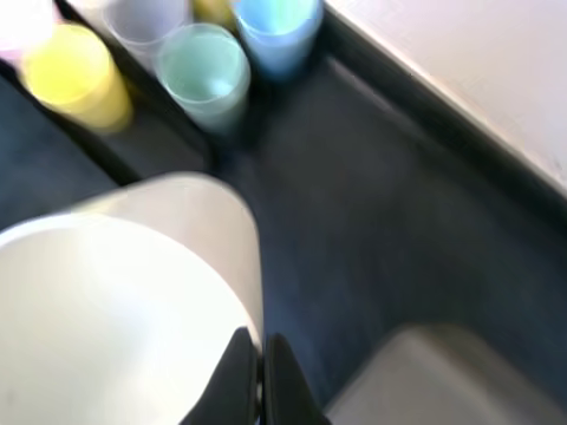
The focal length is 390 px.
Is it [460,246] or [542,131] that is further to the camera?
[460,246]

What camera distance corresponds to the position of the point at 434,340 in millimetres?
382

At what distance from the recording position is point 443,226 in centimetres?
39.6

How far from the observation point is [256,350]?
0.083 meters

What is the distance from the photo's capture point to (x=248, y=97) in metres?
0.404

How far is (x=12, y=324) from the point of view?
9.4cm

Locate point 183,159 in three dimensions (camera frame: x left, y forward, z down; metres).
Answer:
(0.103, 0.394, -0.054)

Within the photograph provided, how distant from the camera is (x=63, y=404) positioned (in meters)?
0.097

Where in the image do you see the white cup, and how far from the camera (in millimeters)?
[119, 308], 128 millimeters

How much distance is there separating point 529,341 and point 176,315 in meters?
0.378

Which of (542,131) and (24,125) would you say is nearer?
(542,131)

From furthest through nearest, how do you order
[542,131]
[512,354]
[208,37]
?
1. [512,354]
2. [542,131]
3. [208,37]

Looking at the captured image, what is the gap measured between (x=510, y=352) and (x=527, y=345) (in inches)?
0.70

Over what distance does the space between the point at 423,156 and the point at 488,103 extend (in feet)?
0.243

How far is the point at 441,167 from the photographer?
40.4 cm

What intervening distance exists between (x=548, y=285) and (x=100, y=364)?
42.1cm

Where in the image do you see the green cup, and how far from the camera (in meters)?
[203,71], 0.343 meters

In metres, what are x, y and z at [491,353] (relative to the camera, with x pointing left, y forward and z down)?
(-0.201, 0.384, 0.136)

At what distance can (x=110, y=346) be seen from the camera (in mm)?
119
